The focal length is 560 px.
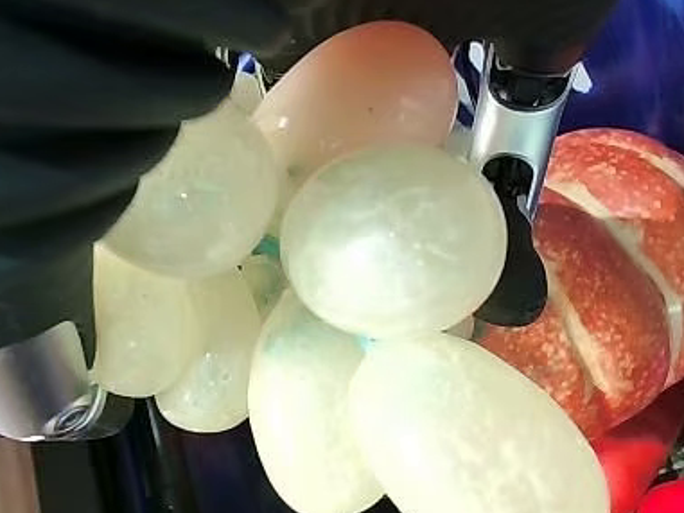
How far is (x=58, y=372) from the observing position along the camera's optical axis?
0.073m

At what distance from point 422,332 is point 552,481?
29 mm

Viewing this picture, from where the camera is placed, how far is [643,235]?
0.208 meters

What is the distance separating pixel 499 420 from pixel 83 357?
60 millimetres

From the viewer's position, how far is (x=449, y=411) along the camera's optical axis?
0.081 m

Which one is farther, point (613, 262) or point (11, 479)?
point (613, 262)

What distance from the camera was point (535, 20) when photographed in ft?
0.288

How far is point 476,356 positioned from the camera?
0.288ft

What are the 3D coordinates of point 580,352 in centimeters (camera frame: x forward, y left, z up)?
(18.9, -8.2, -3.3)

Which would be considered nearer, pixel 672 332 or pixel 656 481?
pixel 672 332

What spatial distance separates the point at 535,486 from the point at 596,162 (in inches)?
7.02

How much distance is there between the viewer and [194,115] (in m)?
0.062

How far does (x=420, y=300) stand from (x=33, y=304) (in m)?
0.049

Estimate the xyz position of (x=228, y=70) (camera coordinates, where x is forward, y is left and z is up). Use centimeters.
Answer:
(6.3, 1.2, 1.9)

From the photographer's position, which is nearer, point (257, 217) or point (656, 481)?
point (257, 217)

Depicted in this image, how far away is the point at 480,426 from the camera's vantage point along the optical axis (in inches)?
3.17

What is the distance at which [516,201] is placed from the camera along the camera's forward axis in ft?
0.394
